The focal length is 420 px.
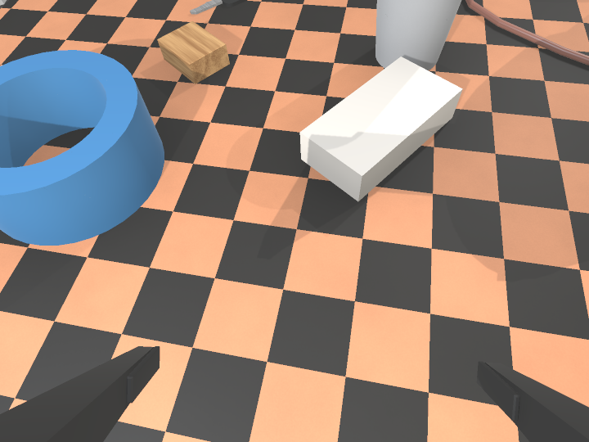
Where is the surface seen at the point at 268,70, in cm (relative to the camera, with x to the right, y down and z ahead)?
(-1.9, -11.1, 30.9)

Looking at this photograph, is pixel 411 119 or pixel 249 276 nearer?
pixel 249 276

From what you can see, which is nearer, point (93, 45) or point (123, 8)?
point (93, 45)

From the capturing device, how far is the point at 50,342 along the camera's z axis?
0.205m

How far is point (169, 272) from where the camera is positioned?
0.730 ft

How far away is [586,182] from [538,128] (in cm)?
4.6

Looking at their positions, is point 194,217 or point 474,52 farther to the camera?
point 474,52

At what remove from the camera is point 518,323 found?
7.86 inches

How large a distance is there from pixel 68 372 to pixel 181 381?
0.055 meters

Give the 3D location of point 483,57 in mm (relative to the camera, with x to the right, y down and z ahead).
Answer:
(139, -120, 306)

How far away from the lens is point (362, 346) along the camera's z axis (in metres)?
0.197

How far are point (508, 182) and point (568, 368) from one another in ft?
0.348

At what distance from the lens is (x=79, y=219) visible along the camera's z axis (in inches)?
8.74

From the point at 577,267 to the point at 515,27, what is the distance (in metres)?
0.200

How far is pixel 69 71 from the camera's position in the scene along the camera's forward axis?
24.6 cm

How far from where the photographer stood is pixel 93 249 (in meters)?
0.233

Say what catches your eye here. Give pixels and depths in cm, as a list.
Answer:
- block (378, 126): 24.1 cm

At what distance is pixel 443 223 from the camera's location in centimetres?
23.1
